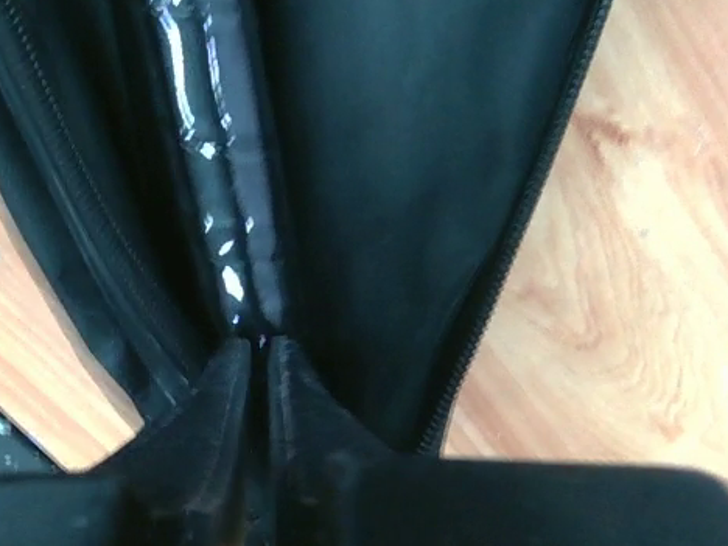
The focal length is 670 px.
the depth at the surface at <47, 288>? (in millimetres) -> about 195 millimetres
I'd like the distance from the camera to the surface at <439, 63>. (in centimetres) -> about 18.7 centimetres
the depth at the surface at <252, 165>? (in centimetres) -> about 12.8 centimetres
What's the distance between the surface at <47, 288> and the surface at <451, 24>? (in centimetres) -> about 14.1 centimetres
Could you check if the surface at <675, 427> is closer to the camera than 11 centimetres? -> nope
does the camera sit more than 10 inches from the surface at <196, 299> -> nope
